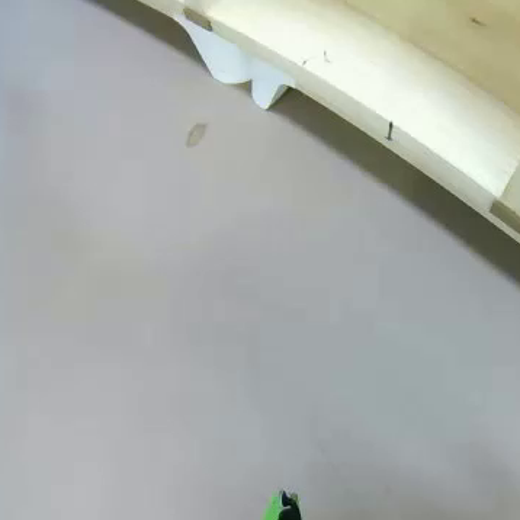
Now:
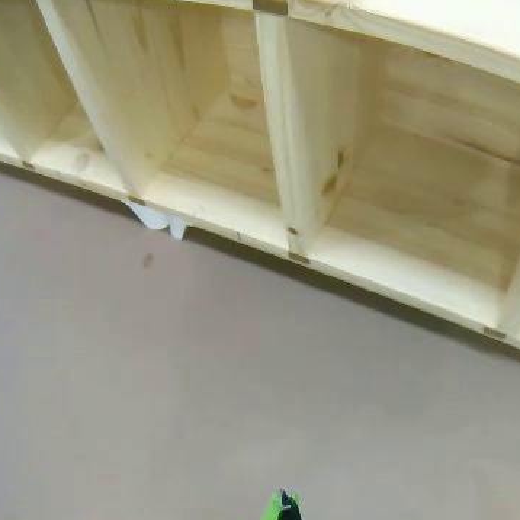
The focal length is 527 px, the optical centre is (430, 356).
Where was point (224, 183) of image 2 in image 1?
[383, 21]
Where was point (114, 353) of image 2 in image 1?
[93, 296]
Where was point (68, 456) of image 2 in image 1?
out of view
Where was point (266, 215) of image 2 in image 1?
[462, 108]
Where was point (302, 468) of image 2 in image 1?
out of view
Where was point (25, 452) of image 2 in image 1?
out of view
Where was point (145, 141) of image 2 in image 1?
out of view
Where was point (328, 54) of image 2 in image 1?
out of view
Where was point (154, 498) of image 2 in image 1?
out of view
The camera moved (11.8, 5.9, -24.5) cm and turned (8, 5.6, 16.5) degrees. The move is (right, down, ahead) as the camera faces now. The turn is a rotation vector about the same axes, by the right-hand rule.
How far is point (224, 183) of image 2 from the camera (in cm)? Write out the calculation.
Match in image 1: (383, 21)
Lens distortion: too large to triangulate
Estimated depth ≈ 46.7 cm
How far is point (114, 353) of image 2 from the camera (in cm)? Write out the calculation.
Match in image 1: (93, 296)
Lens distortion: too large to triangulate
Estimated depth ≈ 46.6 cm
